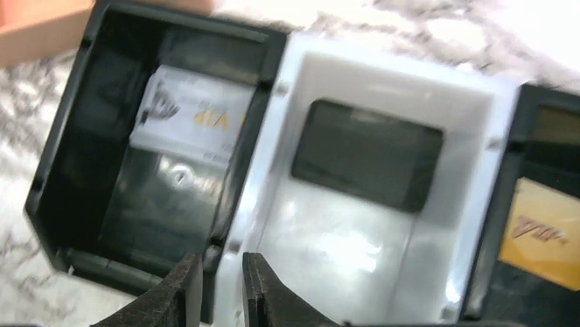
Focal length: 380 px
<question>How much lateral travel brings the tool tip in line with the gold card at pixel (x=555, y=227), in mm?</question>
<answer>right: 215 mm</answer>
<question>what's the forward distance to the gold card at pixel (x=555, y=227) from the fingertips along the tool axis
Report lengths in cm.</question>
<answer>6.7 cm</answer>
